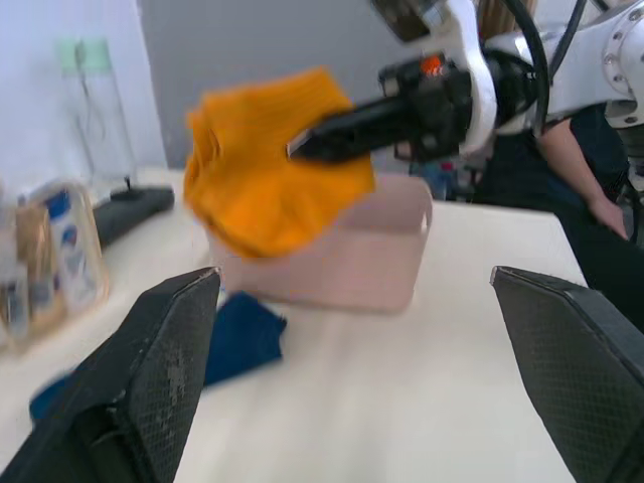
How far apart are the point at column 207, row 302 and the point at column 565, row 159 in real space, point to point (mm)? Just the number. -> 1219
Say the depth of the point at column 544, row 401. [mm] Just the number. -> 79
For the log: distance between the point at column 331, row 212 and the point at column 471, row 68 (mm)? Just the number. -> 107
